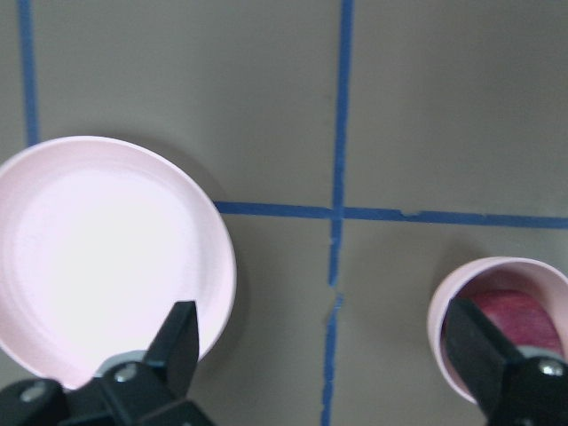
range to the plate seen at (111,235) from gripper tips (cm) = 23.3
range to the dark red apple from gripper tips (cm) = 22.0
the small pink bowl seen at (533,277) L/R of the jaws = right
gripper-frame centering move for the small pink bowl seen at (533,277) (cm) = right: 18.1 / down: 5.1
